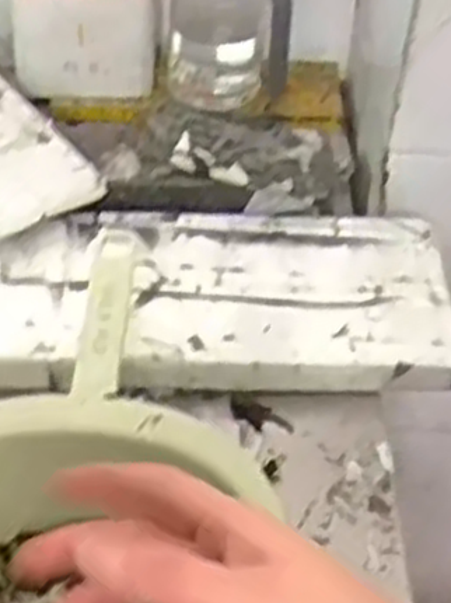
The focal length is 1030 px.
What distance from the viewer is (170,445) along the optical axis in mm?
538

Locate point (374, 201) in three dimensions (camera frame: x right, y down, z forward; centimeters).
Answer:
(12.1, -8.2, 86.2)

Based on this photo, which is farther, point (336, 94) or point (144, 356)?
point (336, 94)

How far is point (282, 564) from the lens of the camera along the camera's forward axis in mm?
338

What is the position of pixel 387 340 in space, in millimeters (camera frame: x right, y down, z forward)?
(107, 26, 708)

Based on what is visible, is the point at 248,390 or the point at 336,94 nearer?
the point at 248,390

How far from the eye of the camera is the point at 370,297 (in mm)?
733

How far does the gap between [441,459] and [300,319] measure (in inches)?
16.83

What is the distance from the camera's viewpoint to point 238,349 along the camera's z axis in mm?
676

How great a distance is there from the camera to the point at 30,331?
68.3 cm

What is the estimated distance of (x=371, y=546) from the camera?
612 millimetres

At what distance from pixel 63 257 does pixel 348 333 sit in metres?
0.212

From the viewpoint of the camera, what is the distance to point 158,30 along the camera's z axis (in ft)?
2.867

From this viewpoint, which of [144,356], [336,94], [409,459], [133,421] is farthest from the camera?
[409,459]

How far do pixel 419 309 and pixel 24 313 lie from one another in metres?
0.272

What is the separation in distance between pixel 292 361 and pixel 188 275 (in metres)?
0.109

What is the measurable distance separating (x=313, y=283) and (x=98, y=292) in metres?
0.187

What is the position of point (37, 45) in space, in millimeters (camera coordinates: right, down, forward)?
(-159, -216, 859)

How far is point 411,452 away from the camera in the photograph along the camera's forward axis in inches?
42.08

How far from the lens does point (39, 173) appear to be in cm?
76.9

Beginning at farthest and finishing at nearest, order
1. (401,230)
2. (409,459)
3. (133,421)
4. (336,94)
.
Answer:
(409,459) → (336,94) → (401,230) → (133,421)

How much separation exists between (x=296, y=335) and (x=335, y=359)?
3.0 cm

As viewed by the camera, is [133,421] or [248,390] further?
[248,390]
